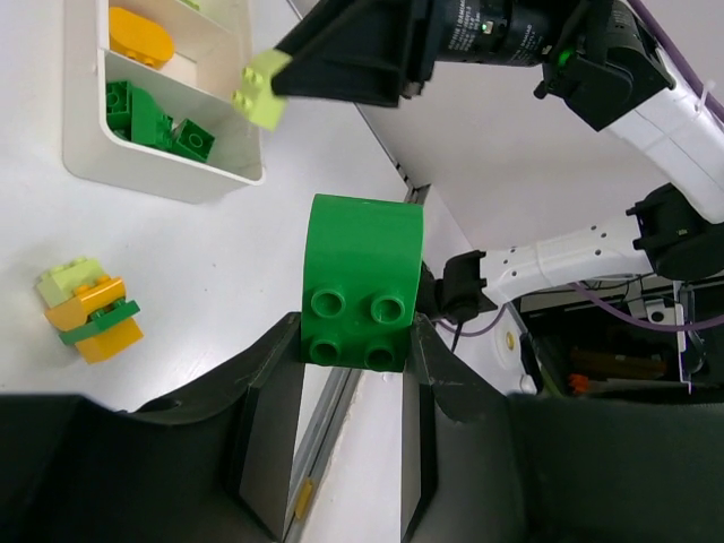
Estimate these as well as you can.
**i need the depth for pixel [670, 125]
Reply in plain English.**
Its depth is about 349 mm.

**Report the depth value at pixel [580, 177]. Reply in plain English.**
Depth: 775 mm.

**I'd like the distance from the camera to pixel [670, 32]. Reply in plain English.**
The depth is 591 mm.

**pixel [207, 210] vs the green brick at [360, 296], which is further away
Reply in plain English.**
Probably pixel [207, 210].

**Could you estimate how far pixel [33, 210] is from the camera? Reply in plain English.**
That's 332 mm.

